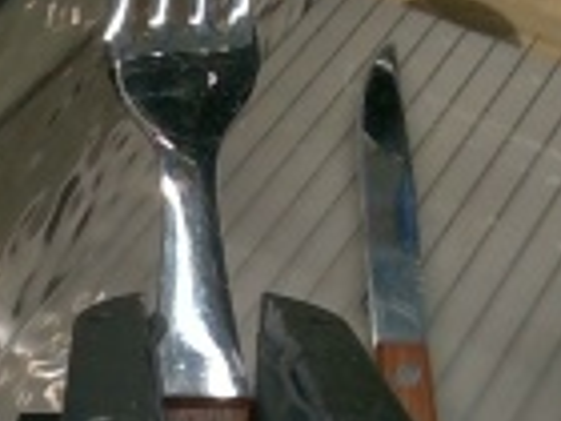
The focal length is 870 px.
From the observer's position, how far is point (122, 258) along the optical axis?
247 millimetres

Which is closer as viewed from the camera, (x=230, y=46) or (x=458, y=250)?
(x=230, y=46)

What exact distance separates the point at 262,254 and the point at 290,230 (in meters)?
0.011

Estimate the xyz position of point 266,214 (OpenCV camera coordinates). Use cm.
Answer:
(-0.5, 0.1, 25.9)

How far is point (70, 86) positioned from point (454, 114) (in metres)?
0.132

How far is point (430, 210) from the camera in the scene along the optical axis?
10.41 inches

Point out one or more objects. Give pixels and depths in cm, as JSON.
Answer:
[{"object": "fork", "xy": [186, 62], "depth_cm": 12.0}]

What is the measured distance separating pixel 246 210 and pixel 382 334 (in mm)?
56

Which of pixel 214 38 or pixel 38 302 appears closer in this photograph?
pixel 214 38

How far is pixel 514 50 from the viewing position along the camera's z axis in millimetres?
304

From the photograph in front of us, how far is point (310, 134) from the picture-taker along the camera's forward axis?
278mm

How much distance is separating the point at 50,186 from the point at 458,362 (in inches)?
4.53

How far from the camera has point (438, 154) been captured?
27.7 cm

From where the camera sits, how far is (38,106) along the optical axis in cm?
19.2

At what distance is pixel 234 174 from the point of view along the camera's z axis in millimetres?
267

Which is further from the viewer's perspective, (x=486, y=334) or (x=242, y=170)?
(x=242, y=170)

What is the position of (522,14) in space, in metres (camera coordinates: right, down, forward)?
(0.076, -0.063, 0.310)

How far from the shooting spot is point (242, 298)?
9.54 inches
